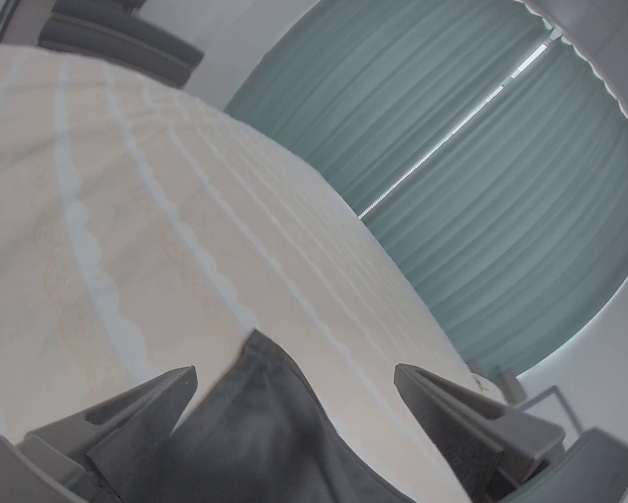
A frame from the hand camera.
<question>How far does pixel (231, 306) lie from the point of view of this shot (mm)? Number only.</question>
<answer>142</answer>
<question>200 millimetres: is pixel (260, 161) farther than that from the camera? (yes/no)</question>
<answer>yes</answer>
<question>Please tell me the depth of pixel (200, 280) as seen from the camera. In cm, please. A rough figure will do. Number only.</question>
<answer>13</answer>
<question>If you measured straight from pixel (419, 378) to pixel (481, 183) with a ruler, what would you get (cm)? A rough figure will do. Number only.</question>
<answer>153</answer>
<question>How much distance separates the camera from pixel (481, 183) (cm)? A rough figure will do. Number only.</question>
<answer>113</answer>
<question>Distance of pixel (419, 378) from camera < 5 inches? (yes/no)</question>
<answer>yes</answer>
